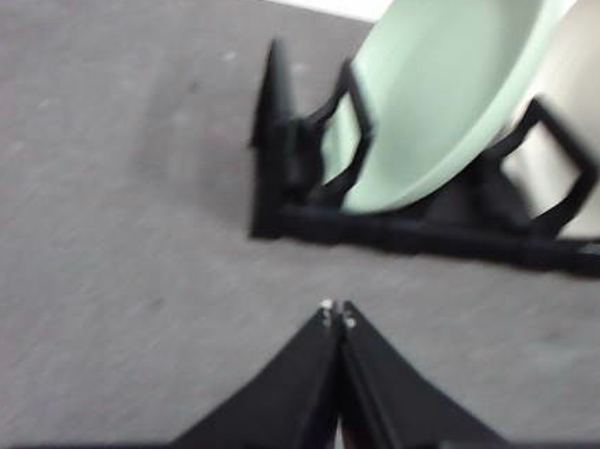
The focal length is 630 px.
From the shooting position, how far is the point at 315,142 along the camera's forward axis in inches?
16.58

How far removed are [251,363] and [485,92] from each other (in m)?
0.188

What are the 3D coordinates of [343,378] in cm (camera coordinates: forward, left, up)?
(11.1, -0.8, -2.7)

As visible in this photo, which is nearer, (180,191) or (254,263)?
(254,263)

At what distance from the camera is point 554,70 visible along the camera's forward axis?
46.7 centimetres

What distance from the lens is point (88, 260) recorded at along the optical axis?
32.3 centimetres

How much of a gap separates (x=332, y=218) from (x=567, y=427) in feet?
0.534

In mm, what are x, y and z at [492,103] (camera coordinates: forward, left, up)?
(294, -91, 58)

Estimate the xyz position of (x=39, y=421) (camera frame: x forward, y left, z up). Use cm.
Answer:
(25.0, 9.8, -7.4)

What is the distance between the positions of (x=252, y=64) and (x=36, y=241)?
29.9cm

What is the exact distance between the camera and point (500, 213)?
16.71 inches

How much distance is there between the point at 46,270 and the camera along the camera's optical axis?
1.023 feet

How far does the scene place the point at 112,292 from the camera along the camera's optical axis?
311 millimetres

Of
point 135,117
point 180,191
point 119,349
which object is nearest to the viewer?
point 119,349

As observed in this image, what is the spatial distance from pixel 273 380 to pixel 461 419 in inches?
1.12

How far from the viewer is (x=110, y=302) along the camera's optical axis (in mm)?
305

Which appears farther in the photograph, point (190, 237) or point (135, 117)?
point (135, 117)

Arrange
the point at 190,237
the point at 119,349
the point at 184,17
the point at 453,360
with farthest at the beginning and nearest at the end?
the point at 184,17 > the point at 190,237 > the point at 453,360 > the point at 119,349

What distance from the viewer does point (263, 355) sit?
0.300m

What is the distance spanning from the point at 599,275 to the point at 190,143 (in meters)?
0.289

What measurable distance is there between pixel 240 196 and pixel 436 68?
0.498ft

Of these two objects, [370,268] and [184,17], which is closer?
[370,268]

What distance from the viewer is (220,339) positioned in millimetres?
302
